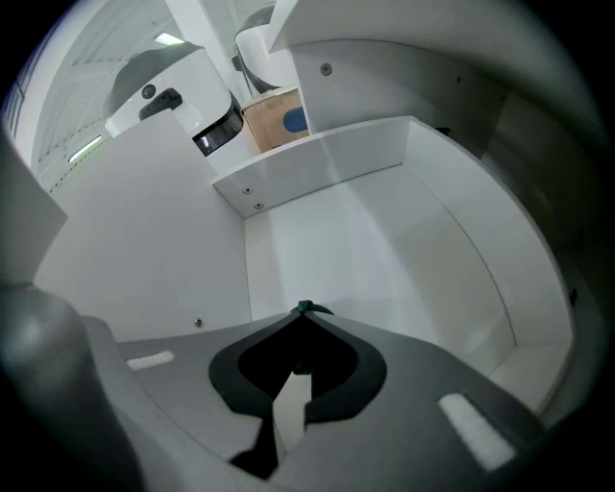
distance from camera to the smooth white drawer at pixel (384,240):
15.8 centimeters
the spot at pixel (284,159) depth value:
16.6 centimeters
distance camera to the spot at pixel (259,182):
18.3 centimeters
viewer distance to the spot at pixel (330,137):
15.5 centimeters
